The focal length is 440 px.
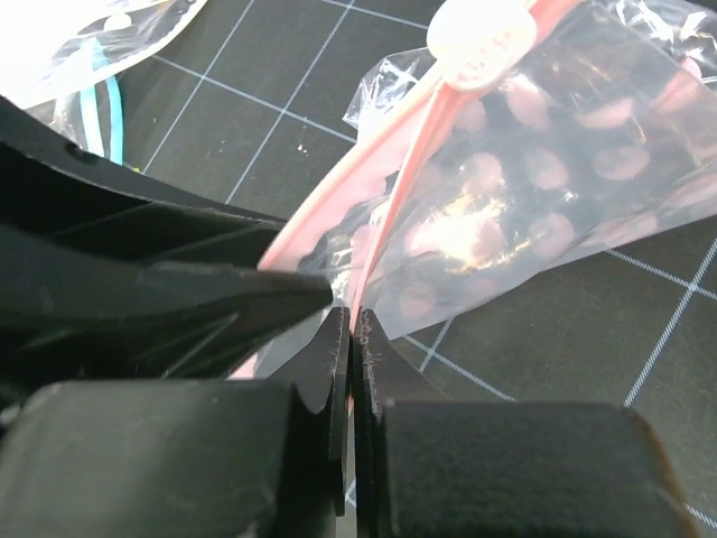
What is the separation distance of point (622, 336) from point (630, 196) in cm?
8.4

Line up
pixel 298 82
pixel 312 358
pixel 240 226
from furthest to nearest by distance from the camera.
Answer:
pixel 298 82, pixel 240 226, pixel 312 358

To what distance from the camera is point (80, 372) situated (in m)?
0.110

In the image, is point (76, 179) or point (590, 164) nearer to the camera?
point (76, 179)

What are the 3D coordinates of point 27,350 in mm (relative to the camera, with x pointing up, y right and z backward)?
(-17, -71, -92)

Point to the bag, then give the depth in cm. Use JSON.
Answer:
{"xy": [538, 213], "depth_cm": 27.3}

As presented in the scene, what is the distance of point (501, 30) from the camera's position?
0.090 meters

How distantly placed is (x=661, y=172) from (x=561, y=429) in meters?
0.288

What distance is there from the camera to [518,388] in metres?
0.263

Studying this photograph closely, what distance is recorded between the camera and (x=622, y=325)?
0.253 meters

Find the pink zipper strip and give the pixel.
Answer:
(417,141)

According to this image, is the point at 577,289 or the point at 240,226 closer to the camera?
the point at 240,226

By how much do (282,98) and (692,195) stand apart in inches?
11.99

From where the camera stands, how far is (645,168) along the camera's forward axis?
0.856 ft

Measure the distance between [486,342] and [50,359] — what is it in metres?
0.233

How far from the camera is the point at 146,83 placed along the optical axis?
434 millimetres

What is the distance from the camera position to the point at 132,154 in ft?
1.365

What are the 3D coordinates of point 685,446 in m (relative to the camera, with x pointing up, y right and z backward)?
(-0.095, 0.173, -0.231)

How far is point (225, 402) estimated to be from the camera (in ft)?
0.109
